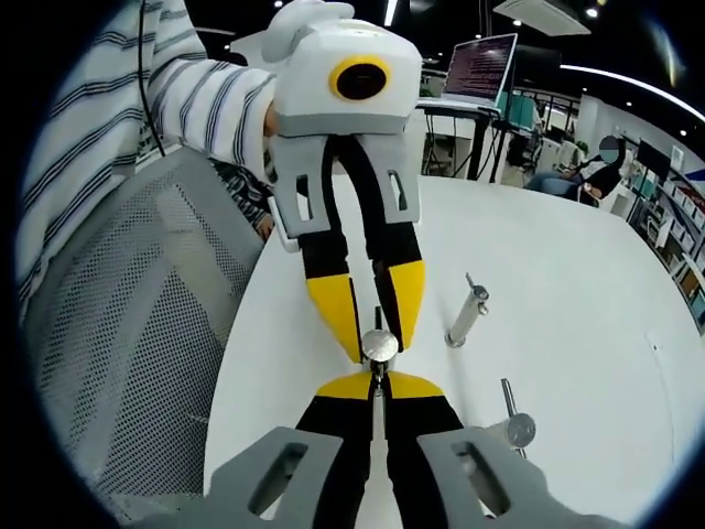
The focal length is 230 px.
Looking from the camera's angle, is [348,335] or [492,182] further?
[492,182]

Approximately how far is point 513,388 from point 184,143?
410mm

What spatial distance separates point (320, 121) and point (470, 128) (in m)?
1.964

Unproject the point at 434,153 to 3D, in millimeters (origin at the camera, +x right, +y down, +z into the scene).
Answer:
(737, -1272, 2258)

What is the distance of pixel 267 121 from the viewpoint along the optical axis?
5.41 inches

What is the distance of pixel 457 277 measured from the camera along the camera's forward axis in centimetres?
24.3

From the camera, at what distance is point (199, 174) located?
0.670 feet

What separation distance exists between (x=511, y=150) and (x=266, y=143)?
14.873 ft

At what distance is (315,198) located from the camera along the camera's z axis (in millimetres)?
112

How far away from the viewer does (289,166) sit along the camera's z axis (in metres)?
0.110

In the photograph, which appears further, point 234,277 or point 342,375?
point 234,277

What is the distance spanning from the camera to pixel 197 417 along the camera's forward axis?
0.454ft

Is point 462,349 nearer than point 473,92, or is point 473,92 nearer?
point 462,349

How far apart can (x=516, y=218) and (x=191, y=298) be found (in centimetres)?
48.4

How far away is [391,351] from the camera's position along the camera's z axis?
0.114 meters

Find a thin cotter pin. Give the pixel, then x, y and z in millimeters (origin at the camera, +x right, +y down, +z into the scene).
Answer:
(379, 374), at (6, 54, 114)

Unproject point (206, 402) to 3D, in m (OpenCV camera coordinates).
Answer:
(-0.153, 0.126, 0.157)

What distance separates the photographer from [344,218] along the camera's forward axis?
0.325 meters
